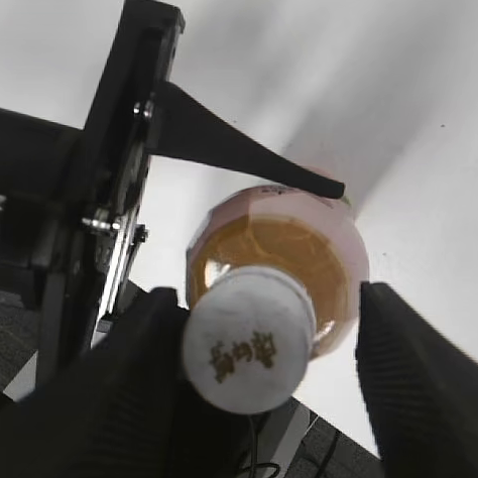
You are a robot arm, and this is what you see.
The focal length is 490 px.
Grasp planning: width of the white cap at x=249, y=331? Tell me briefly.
The width of the white cap at x=249, y=331 is 29 mm.
